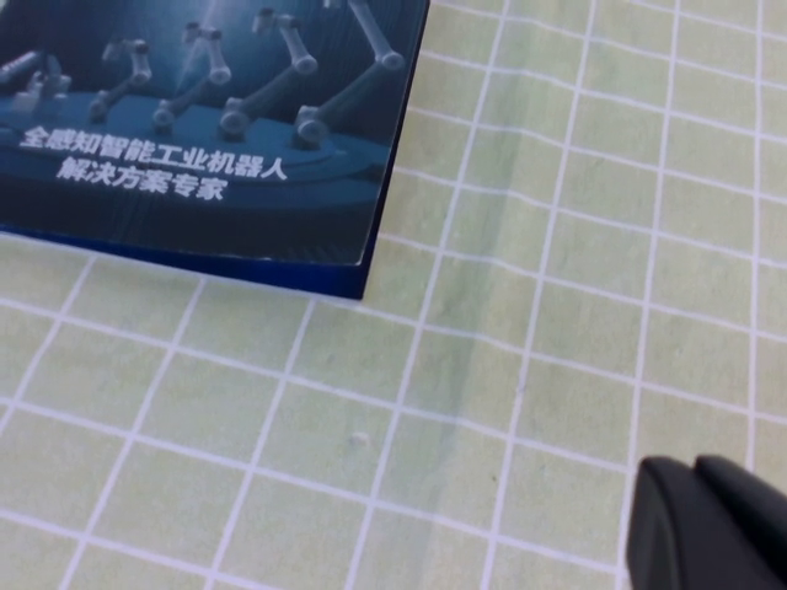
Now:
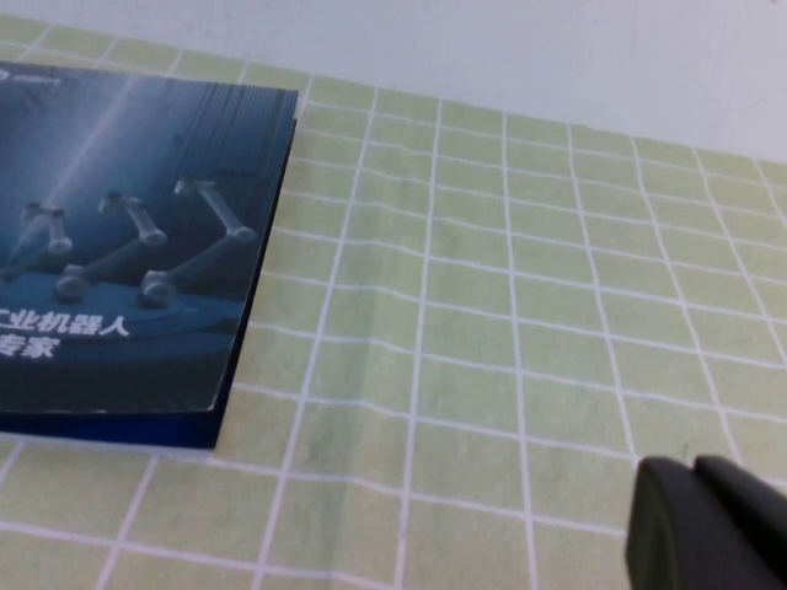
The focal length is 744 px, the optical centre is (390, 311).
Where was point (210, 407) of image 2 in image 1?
[359, 262]
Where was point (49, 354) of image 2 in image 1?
[220, 197]
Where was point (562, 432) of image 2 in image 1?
[687, 300]
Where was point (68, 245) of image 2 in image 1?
[227, 74]
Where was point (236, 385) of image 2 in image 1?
[381, 235]
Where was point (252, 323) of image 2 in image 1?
[397, 169]
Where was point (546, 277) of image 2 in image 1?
[704, 119]
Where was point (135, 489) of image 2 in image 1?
[297, 330]
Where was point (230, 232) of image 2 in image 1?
[378, 59]
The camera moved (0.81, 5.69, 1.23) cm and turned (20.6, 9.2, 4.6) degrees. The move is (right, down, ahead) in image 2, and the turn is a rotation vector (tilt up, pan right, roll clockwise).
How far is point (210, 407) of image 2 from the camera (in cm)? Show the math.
In image 1: (359, 262)
Lens distortion: small
With the camera's turn undone = (359, 262) rotated by (-20.6, -9.2, -4.6) degrees = (239, 546)
Shift in y = 546 - 407 = 139 px
Pixels from centre = 546 - 311 = 235 px
Depth = (focal length * move down - pixels from centre * move ahead) / shift = (744 * 5.69 - 235 * 1.23) / 139 = (4233.36 - 289.05) / 139 = 3944.31 / 139 = 28.4 cm
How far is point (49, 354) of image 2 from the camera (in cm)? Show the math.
In image 1: (220, 197)
Lens distortion: small
With the camera's turn undone = (220, 197) rotated by (-20.6, -9.2, -4.6) degrees = (86, 489)
Shift in y = 489 - 354 = 135 px
Pixels from centre = 489 - 311 = 178 px
Depth = (focal length * move down - pixels from centre * move ahead) / shift = (744 * 5.69 - 178 * 1.23) / 135 = (4233.36 - 218.94) / 135 = 4014.42 / 135 = 29.7 cm
